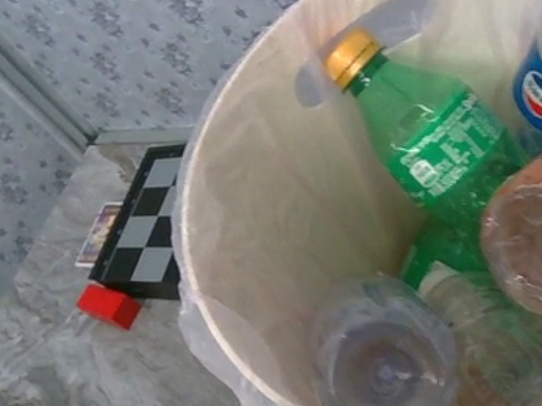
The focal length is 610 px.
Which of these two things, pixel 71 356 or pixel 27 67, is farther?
pixel 27 67

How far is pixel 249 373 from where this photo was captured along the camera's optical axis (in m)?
0.192

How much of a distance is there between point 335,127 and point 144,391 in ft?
1.224

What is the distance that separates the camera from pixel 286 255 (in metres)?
0.321

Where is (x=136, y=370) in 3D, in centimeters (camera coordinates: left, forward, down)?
(13.5, 61.1, 16.9)

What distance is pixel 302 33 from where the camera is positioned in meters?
0.309

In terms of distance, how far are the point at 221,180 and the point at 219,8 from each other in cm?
40.8

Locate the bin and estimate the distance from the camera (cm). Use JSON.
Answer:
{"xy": [261, 238], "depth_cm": 30.1}

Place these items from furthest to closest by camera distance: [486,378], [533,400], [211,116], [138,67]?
[138,67], [211,116], [486,378], [533,400]

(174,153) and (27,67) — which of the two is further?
(27,67)

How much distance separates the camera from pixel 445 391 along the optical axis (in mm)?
184

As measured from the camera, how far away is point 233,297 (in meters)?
0.247

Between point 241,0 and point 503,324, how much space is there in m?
0.457

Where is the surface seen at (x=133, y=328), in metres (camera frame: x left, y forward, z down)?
(0.145, 0.646, 0.134)

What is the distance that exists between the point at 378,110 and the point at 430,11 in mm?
61

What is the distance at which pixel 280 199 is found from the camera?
1.055 ft

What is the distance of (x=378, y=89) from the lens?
0.316m

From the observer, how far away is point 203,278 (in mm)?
231
